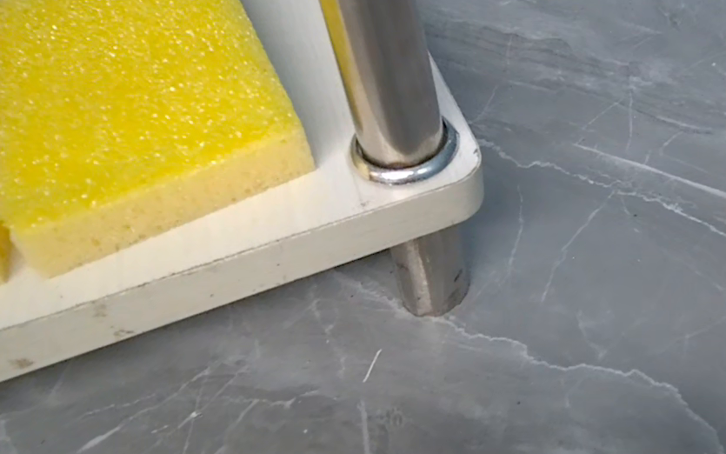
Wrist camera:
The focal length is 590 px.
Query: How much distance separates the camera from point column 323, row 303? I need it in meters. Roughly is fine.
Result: 0.23 meters.
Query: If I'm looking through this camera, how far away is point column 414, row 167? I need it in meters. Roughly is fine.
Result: 0.16 meters.
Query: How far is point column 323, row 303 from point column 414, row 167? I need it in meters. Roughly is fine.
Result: 0.08 meters.
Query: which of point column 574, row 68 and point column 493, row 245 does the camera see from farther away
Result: Point column 574, row 68.
